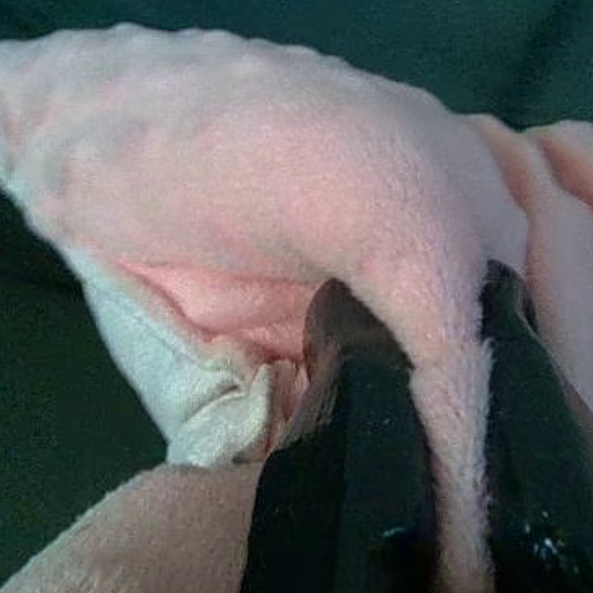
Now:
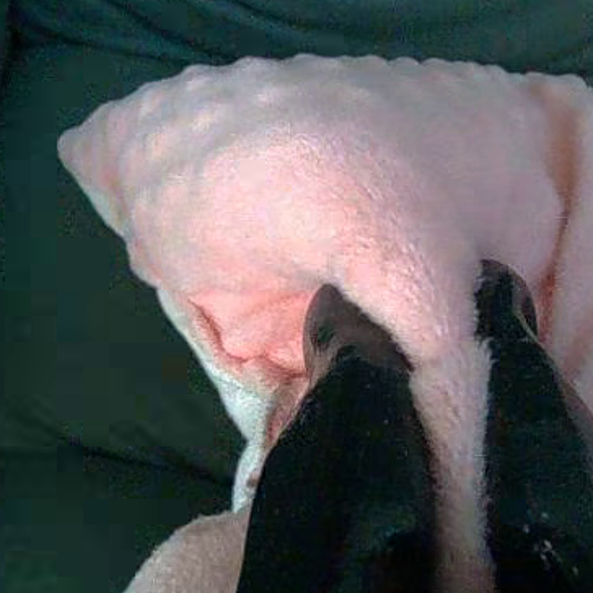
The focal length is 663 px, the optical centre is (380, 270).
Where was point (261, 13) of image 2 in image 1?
hidden
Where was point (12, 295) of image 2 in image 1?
out of view
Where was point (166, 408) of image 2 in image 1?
out of view
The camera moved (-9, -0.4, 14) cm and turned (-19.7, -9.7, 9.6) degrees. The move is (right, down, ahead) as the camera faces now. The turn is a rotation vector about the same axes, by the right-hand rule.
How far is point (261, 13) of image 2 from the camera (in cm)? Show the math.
Match in image 1: hidden, so can't triangulate
Estimated depth: about 38.6 cm
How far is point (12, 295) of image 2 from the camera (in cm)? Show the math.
Match in image 1: out of view, so can't triangulate
Estimated depth: about 28.2 cm
